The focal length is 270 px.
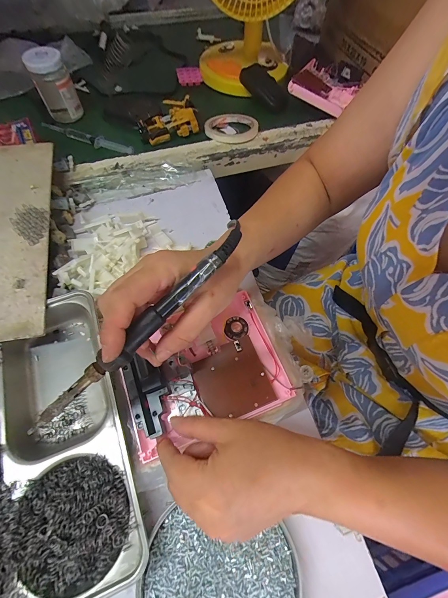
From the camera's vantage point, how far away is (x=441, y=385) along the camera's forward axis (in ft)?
0.756

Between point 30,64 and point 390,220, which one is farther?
point 30,64

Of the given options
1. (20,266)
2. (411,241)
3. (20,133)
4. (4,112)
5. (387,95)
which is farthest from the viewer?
(4,112)

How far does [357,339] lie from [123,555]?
353 millimetres

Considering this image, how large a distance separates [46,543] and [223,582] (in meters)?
0.150

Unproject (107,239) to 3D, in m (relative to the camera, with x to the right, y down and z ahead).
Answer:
(-0.170, -0.087, 0.397)

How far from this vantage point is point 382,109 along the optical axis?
9.95 inches

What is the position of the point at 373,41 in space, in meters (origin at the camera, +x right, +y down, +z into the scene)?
(0.292, -0.501, 0.531)

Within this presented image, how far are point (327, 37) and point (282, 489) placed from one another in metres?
0.873

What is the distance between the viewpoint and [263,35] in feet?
1.980

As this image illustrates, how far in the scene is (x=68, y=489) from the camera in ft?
0.774

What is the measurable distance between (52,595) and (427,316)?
371mm

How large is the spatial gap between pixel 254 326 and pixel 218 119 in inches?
17.17

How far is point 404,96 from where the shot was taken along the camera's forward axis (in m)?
0.229

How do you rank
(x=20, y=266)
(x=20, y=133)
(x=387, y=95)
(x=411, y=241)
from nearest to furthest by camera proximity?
(x=411, y=241) → (x=387, y=95) → (x=20, y=266) → (x=20, y=133)

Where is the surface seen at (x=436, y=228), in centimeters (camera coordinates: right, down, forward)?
(15.3, -5.1, 19.6)

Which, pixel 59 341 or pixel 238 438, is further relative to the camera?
pixel 59 341

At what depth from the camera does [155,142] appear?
19.63 inches

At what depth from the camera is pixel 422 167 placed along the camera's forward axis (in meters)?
0.215

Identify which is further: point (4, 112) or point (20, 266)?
point (4, 112)

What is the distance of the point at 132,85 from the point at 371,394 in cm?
77.5

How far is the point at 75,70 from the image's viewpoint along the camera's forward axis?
1.809ft

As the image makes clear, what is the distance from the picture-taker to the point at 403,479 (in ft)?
0.685
